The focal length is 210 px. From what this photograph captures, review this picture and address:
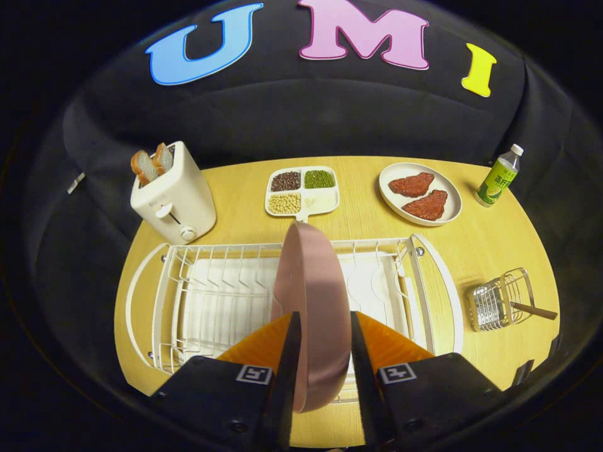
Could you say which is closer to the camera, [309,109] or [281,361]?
[281,361]

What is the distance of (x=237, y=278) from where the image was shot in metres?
0.319

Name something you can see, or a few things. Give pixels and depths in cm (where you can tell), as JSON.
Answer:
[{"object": "worktop", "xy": [485, 245], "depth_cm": 31.4}, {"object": "pink plate", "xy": [313, 295]}, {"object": "white dish rack", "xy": [222, 295], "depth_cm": 30.2}]

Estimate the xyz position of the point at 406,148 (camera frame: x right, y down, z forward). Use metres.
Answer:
(0.320, -0.286, 0.543)

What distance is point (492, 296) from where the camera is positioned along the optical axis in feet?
0.742

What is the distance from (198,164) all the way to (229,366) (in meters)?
0.654

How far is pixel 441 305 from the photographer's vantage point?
0.261 metres

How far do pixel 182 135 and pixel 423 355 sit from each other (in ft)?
2.248

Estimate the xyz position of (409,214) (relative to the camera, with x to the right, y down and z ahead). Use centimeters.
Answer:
(20.2, -2.7, 35.1)

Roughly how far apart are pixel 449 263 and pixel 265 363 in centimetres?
37.1

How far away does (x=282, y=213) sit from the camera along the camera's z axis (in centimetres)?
39.7

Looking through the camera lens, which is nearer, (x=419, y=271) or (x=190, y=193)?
(x=419, y=271)

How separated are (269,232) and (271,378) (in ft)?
1.089

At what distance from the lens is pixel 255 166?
528mm

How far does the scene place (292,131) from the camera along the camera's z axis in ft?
1.651

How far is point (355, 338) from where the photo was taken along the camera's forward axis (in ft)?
0.320

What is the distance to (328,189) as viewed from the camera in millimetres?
424

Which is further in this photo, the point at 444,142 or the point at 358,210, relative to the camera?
the point at 444,142
